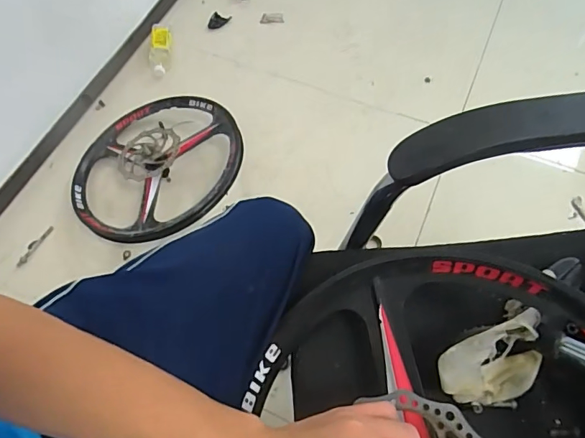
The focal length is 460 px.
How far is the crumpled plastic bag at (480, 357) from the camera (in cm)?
45.7
